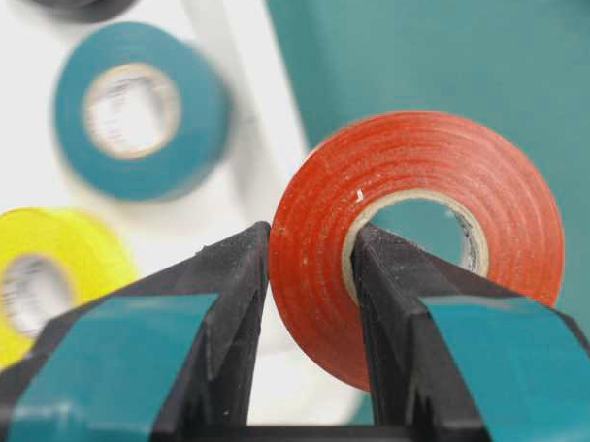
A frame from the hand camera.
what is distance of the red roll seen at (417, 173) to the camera I'd say 14.7 cm.
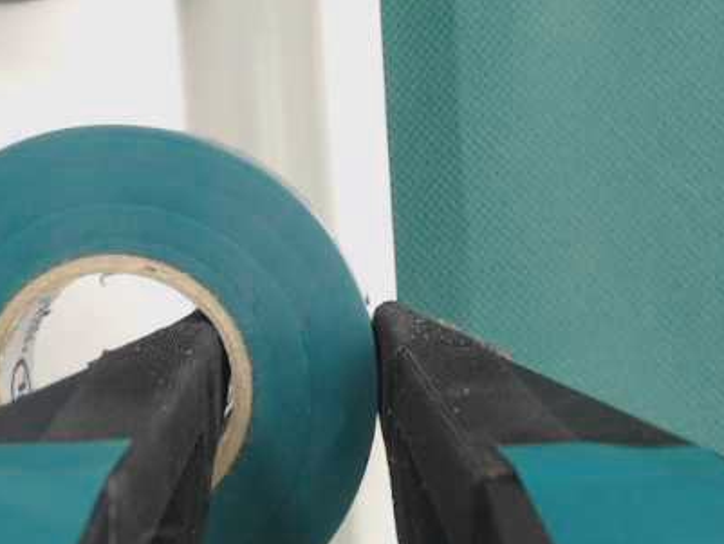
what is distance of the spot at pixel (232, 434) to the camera I'd say 15.2 cm.
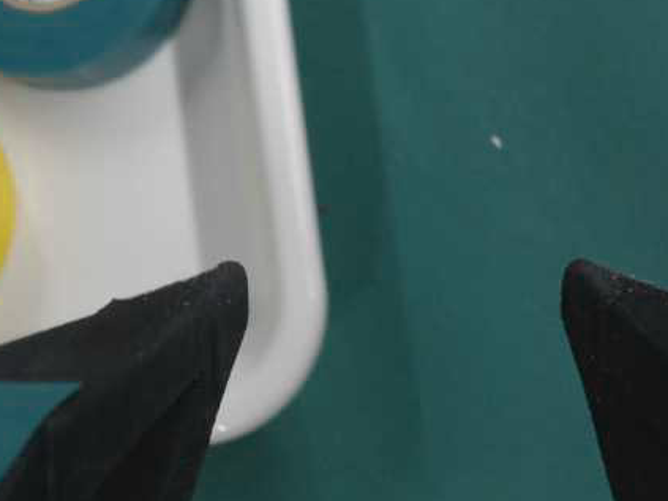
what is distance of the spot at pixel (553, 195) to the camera I'd say 25.5 cm.
